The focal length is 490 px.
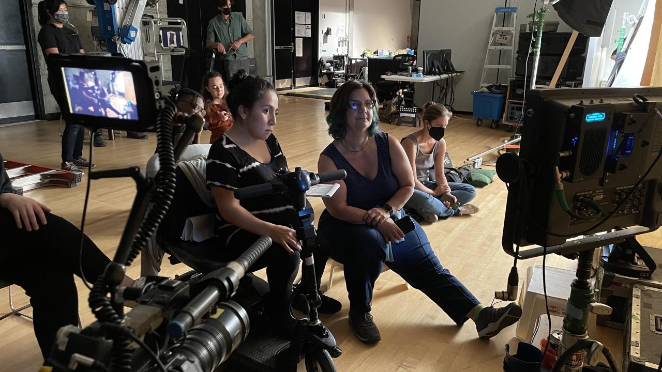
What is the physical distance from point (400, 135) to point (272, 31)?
15.8 ft

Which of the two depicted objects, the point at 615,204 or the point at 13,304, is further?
the point at 13,304

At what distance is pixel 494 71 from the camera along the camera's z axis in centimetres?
791

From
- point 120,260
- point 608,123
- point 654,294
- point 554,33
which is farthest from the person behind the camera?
point 554,33

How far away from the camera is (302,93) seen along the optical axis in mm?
10500

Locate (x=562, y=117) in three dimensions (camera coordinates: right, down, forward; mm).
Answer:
(550, -162, 1154)

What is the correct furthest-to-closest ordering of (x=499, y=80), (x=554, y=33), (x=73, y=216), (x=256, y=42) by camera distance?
(x=256, y=42) > (x=499, y=80) > (x=554, y=33) > (x=73, y=216)

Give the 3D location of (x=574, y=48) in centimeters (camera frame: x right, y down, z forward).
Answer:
(324, -183, 648)

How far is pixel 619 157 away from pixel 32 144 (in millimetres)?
5812

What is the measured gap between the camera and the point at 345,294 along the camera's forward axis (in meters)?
2.50

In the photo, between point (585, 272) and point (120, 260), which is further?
point (585, 272)

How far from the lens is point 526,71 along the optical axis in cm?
645

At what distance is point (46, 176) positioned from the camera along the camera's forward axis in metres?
4.11

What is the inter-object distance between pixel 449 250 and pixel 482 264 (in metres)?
0.26

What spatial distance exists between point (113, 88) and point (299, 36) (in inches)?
416

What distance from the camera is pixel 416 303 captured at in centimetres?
244

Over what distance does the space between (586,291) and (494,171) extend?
3.50 metres

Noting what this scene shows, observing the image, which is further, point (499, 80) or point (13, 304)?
point (499, 80)

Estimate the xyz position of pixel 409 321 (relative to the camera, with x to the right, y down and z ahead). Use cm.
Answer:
(37, 63, 227)

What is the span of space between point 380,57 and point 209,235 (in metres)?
7.92

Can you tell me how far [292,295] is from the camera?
206 centimetres

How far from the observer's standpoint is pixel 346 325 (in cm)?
222

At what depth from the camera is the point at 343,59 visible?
1168 cm
